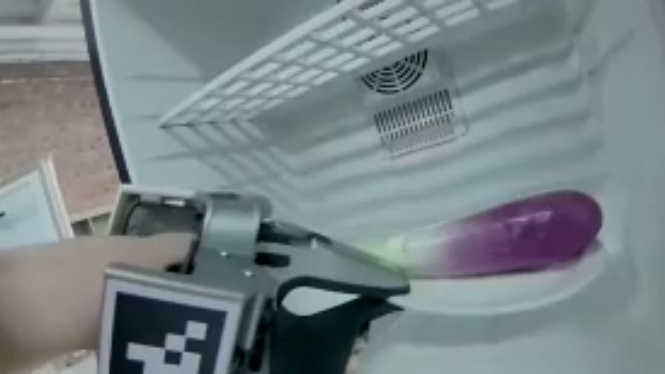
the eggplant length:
5.9 in.
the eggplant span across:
1.7 in.
